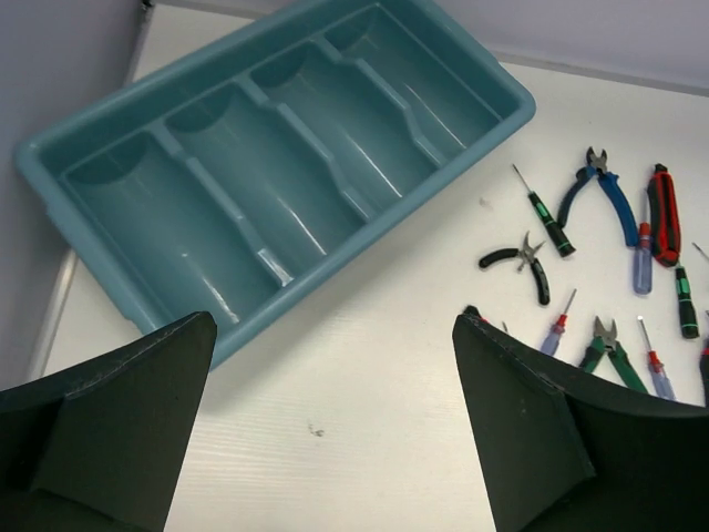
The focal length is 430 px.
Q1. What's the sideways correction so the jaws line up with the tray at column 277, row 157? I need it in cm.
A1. 8.5 centimetres left, roughly.

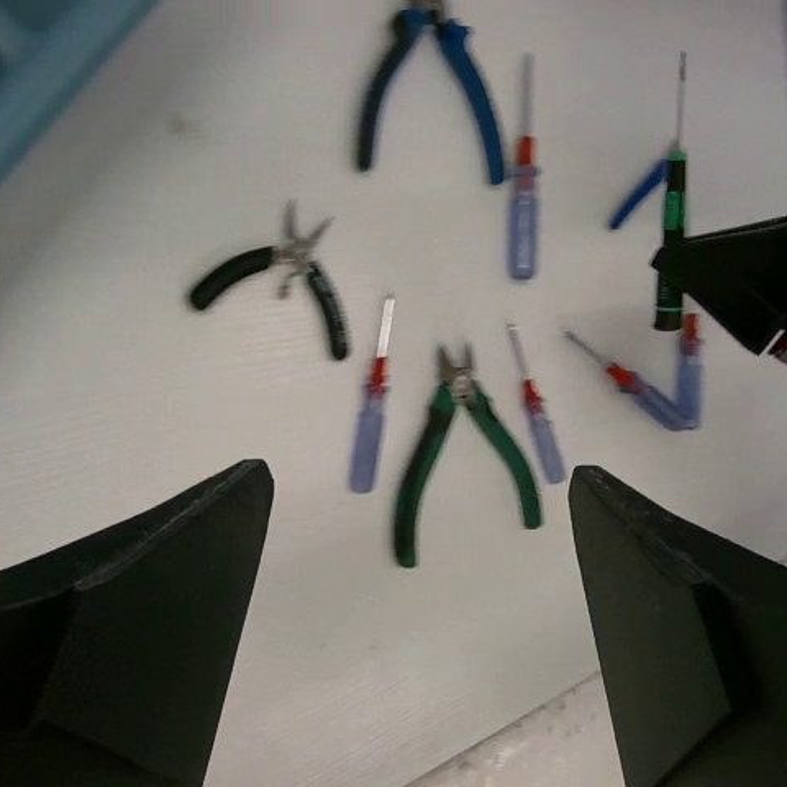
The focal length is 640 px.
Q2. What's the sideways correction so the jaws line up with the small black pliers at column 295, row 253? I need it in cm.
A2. 8.4 centimetres left, roughly.

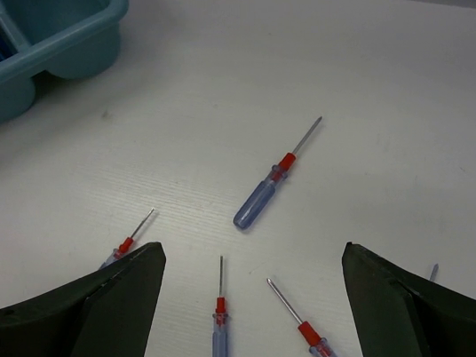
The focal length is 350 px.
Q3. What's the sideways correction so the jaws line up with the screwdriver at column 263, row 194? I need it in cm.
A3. 1.2 centimetres right, roughly.

